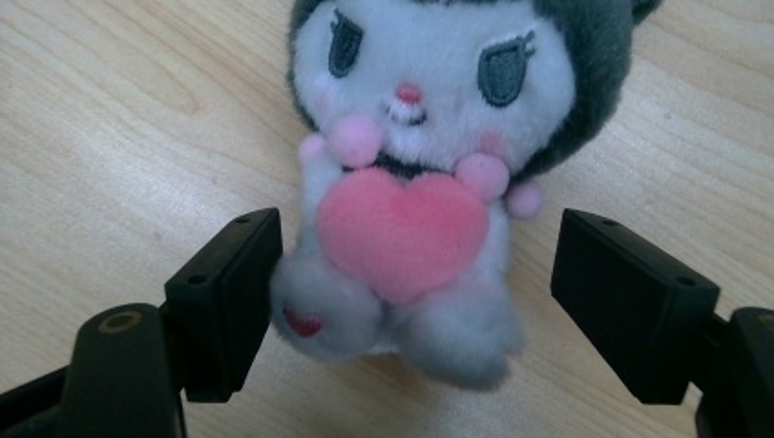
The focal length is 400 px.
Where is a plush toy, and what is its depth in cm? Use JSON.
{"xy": [455, 92], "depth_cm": 7.2}
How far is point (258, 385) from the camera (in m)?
0.125
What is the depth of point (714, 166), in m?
0.122
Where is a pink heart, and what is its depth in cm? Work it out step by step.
Location: (402, 232)
Edges: (364, 280), (437, 173)
Apparent size = sqrt((437 - 364)^2 + (280 - 173)^2) = 130 px
Actual size: about 2.4 cm
Distance = focal length * actual size / apparent size = 400 * 2.4 / 130 = 7.4 cm
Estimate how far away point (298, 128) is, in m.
0.119
